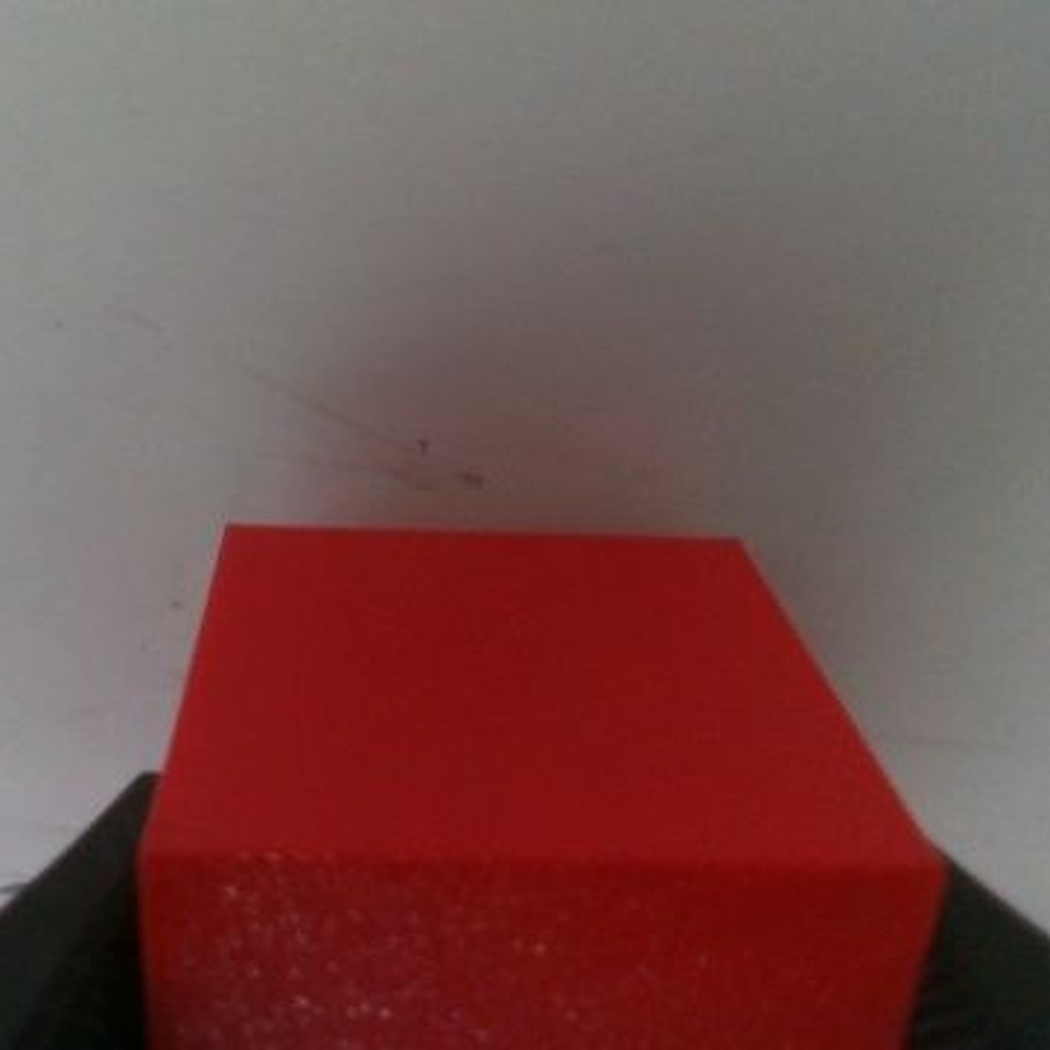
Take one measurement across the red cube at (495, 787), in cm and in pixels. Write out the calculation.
True span ≈ 4.8 cm
Edges: (158, 787), (891, 787)
Apparent span = 891 - 158 = 733 px
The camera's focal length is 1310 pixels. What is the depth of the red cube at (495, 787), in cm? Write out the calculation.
Depth = focal length × true span / apparent span = 1310 × 4.8 / 733 = 8.6 cm
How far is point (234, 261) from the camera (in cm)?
12.0
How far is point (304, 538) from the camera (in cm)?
11.8
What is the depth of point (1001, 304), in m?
0.116
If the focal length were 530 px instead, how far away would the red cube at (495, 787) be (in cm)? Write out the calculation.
Depth = focal length × true span / apparent span = 530 × 4.8 / 733 = 3.5 cm
